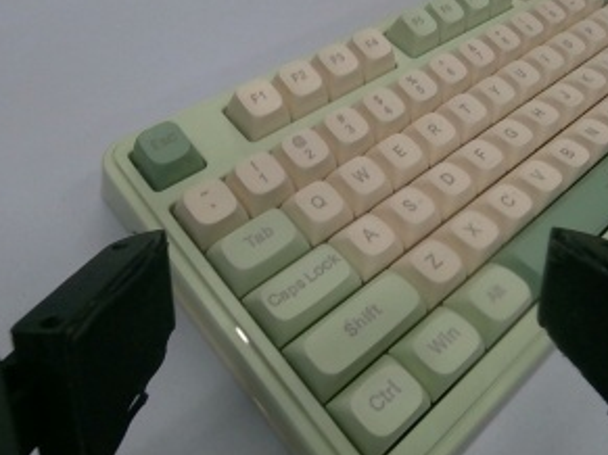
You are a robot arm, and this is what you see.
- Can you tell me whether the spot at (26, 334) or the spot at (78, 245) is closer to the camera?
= spot at (26, 334)
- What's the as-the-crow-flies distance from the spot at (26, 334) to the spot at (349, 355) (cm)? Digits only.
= 7.8
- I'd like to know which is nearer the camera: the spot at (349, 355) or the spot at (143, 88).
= spot at (349, 355)
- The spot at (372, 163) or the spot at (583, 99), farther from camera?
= spot at (583, 99)
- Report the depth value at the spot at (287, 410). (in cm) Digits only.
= 11.8
